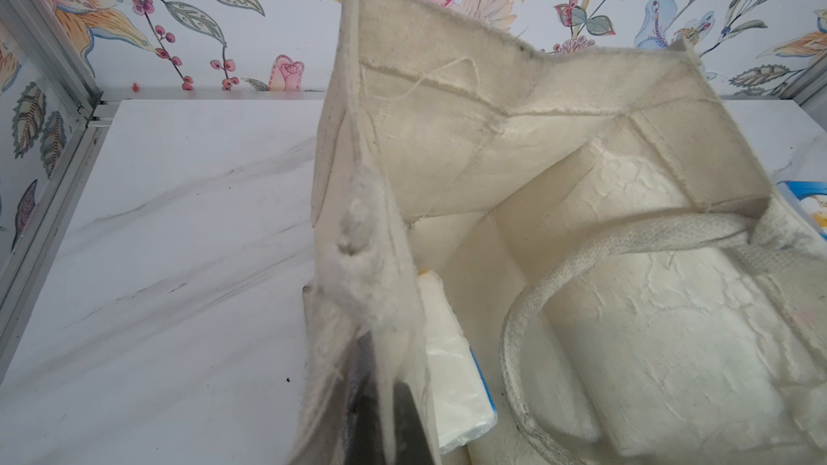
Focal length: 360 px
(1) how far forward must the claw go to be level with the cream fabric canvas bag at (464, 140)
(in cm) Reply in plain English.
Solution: The fingertips would come level with the cream fabric canvas bag at (464, 140) after a forward move of 11.0 cm.
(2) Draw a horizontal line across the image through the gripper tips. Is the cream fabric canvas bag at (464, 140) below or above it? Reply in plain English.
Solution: The cream fabric canvas bag at (464, 140) appears above the gripper tips in the image.
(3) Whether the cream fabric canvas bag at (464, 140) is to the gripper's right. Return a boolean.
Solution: True
